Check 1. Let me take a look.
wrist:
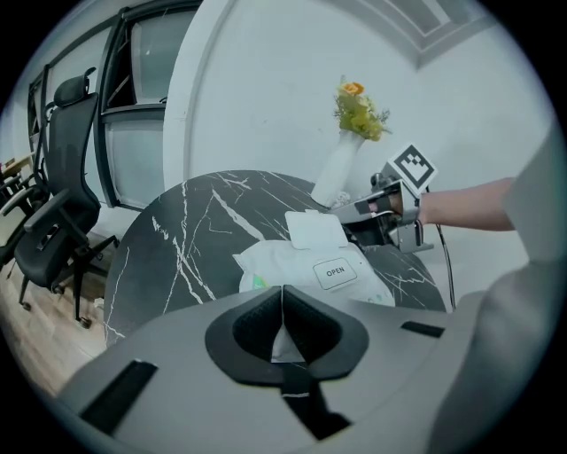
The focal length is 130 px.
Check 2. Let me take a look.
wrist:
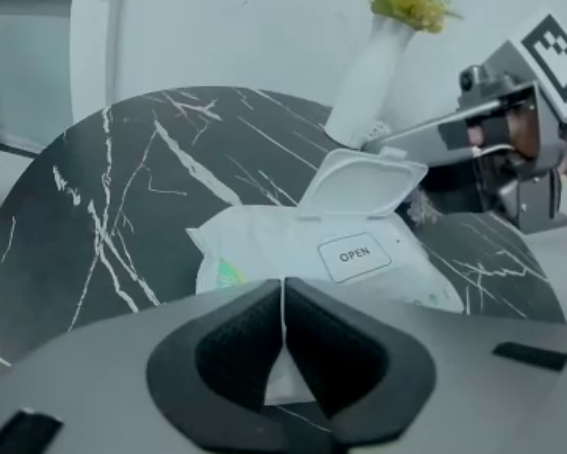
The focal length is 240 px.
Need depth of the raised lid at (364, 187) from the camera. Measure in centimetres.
Along the camera's viewing axis, the raised lid at (364, 187) is 14.7 centimetres out.
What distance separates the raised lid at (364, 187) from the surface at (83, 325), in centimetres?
The surface at (83, 325) lies at a distance from the raised lid at (364, 187) of about 19.9 centimetres.
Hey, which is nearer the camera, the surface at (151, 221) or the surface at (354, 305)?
From the camera's viewpoint, the closer of the surface at (151, 221) and the surface at (354, 305) is the surface at (354, 305).
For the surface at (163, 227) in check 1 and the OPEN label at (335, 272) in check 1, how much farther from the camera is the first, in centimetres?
The front-to-back separation from the OPEN label at (335, 272) in check 1 back to the surface at (163, 227) in check 1 is 3.8 centimetres.
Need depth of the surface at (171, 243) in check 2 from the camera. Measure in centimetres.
The surface at (171, 243) in check 2 lies at roughly 17.8 centimetres from the camera.
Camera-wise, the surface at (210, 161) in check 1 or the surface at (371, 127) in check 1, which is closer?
Comparing the surface at (210, 161) in check 1 and the surface at (371, 127) in check 1, the smaller distance from the camera belongs to the surface at (371, 127) in check 1.
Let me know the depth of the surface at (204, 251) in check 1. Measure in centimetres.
The surface at (204, 251) in check 1 has a depth from the camera of 16.4 centimetres.
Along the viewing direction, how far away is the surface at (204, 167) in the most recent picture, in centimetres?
Measured from the camera, the surface at (204, 167) in the most recent picture is 25.3 centimetres away.
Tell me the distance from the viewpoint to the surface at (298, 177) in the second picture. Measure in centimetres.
The camera is separated from the surface at (298, 177) in the second picture by 29.5 centimetres.
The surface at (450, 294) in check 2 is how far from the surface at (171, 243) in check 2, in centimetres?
The Euclidean distance from the surface at (171, 243) in check 2 to the surface at (450, 294) in check 2 measures 21.6 centimetres.
